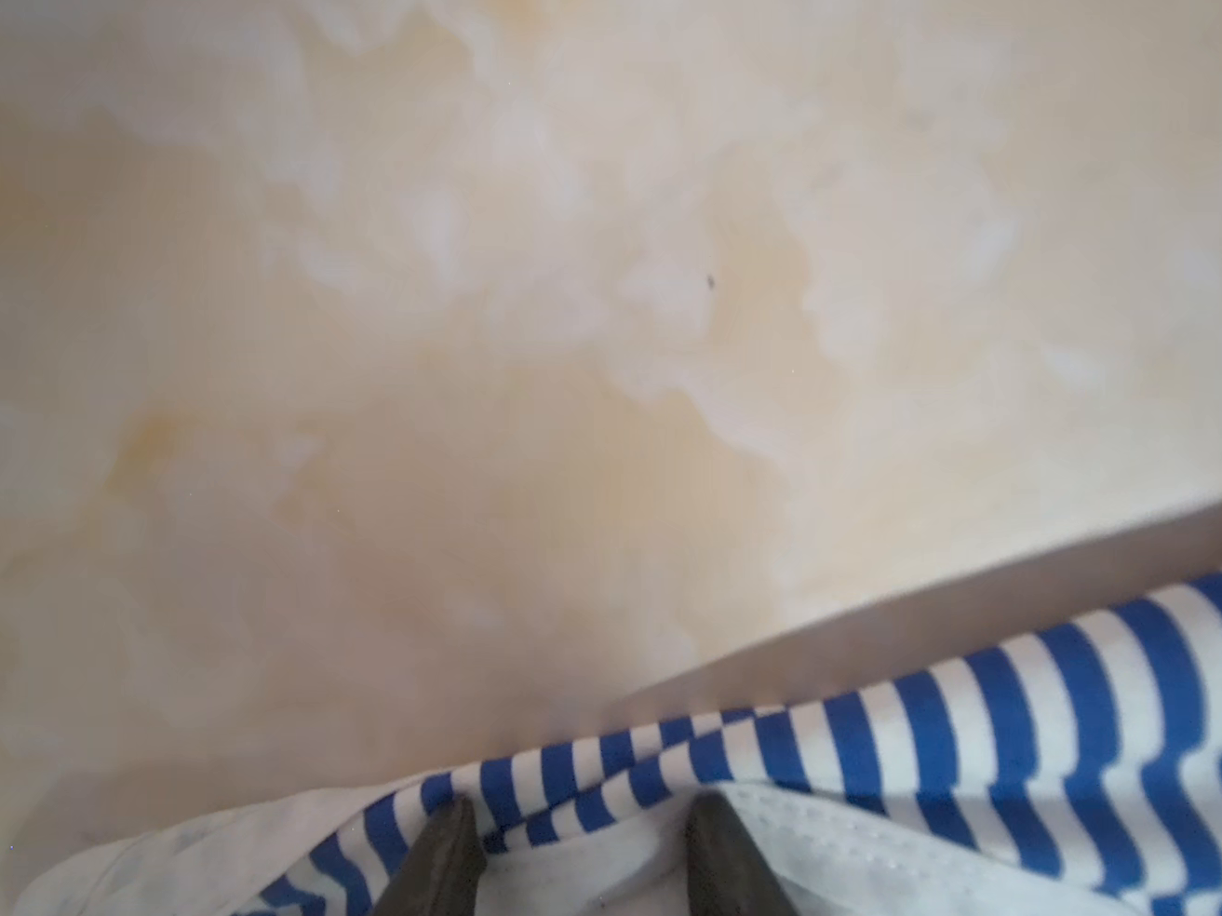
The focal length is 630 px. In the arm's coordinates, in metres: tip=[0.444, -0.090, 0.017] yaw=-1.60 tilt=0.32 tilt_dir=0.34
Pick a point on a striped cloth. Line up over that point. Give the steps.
Striped cloth: at (1200, 753)
Going straight down, the gripper lands at: (569, 846)
Gap right in the image ≈ 0.079 m
Gap up in the image ≈ 0.022 m
Image right, in the arm's axes = (cos(yaw), sin(yaw)) = (cos(-1.60), sin(-1.60)) = (-0.029, -1.000)
Image up, in the arm's axes = (-sin(yaw), cos(yaw)) = (1.000, -0.029)
Move = gap right × image right + gap up × image up = 0.079 × (-0.029, -1.000) + 0.022 × (1.000, -0.029) = (0.020, -0.080) m
Target = tip + move = (0.444, -0.090) + (0.020, -0.080) = (0.464, -0.170) m
Length of the move = √(0.020² + (-0.080)²) = 0.082 m
Lined up before moving (within 0.02 m)? 0.082 ≥ 0.02, so no
